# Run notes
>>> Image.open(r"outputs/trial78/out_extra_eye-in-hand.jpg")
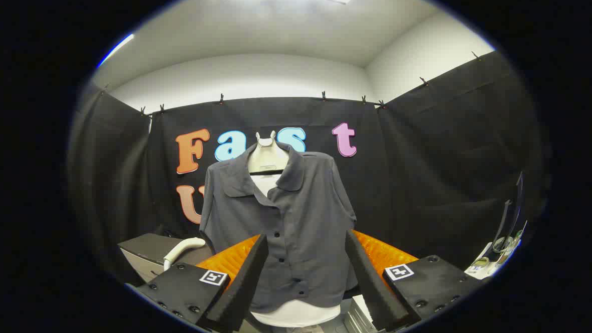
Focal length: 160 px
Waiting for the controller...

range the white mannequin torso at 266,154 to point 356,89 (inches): 77.5
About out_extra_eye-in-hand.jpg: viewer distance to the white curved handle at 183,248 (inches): 18.4
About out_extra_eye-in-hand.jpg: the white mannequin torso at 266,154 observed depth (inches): 19.3
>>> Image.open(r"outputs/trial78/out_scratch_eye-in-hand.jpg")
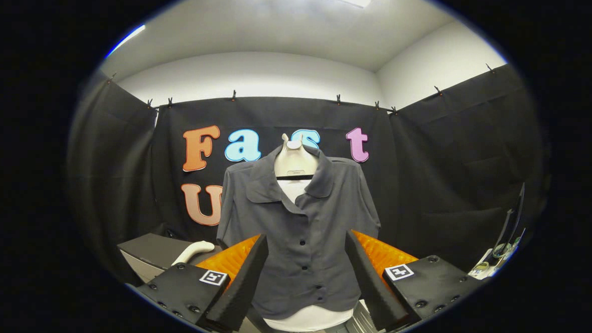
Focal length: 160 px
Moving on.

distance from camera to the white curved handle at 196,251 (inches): 18.5
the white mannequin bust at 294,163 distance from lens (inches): 18.0
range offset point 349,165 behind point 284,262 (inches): 3.7
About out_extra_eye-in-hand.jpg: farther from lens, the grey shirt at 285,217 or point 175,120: point 175,120
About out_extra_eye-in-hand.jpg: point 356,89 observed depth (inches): 72.3
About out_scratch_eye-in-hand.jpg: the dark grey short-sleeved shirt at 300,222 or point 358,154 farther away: point 358,154
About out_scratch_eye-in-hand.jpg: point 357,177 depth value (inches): 18.1
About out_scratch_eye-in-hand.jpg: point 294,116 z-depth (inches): 45.6
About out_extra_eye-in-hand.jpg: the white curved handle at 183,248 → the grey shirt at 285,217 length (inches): 19.2
